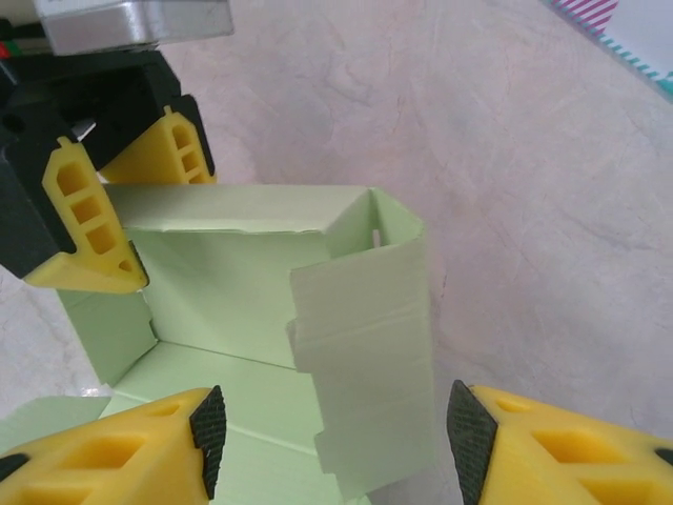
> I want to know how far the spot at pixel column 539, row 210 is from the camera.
11.7 in, roughly.
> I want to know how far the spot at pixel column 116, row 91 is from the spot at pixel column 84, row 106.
Approximately 0.6 in.
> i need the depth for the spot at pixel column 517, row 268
About 10.7 in from the camera.
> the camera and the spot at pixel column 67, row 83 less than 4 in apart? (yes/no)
No
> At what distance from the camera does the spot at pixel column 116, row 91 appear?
7.0 in from the camera.
